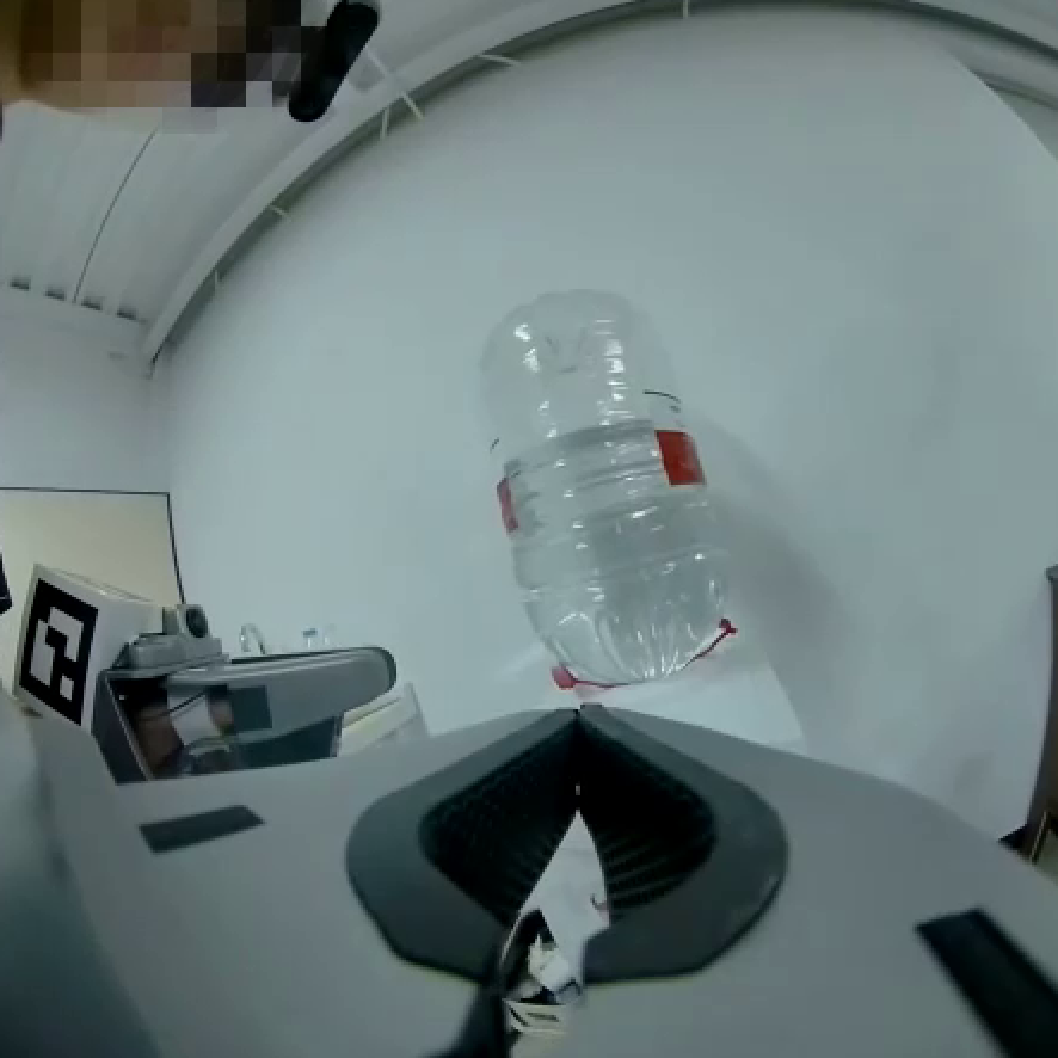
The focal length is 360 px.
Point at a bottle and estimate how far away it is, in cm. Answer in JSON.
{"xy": [607, 502], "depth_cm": 33.4}
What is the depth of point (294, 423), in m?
0.82
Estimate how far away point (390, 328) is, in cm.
74.5
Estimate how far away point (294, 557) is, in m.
0.80
